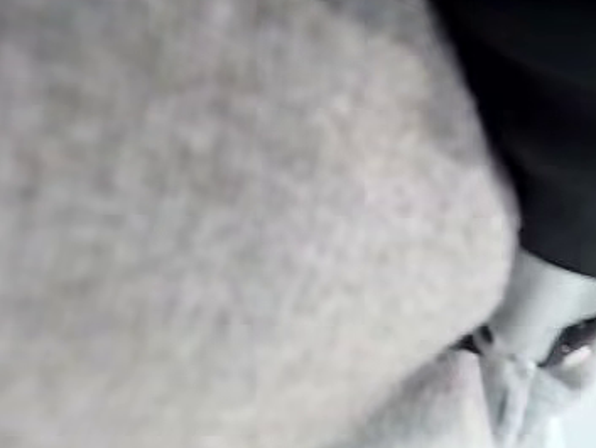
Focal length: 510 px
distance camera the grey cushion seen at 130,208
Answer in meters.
about 0.055 m
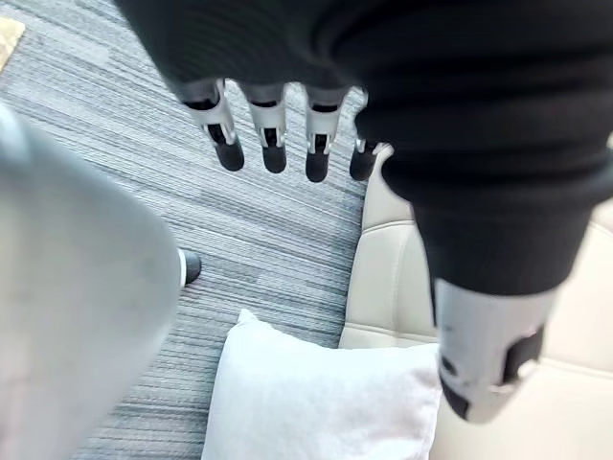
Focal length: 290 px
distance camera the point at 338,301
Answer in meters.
about 0.656 m
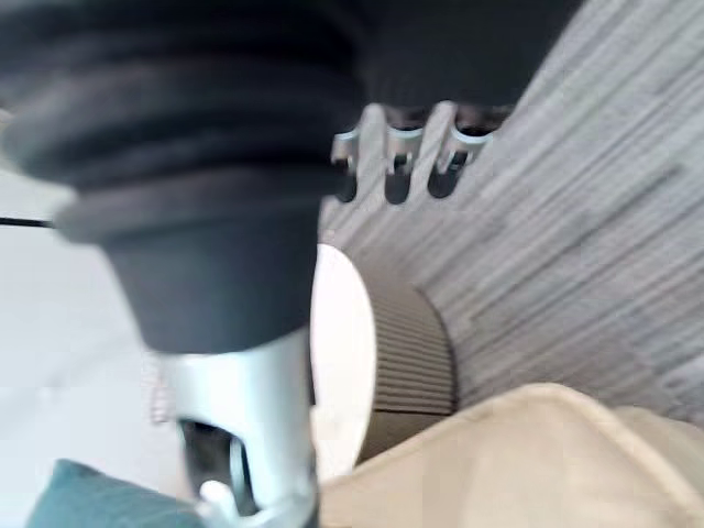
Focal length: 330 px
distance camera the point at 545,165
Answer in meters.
about 0.607 m
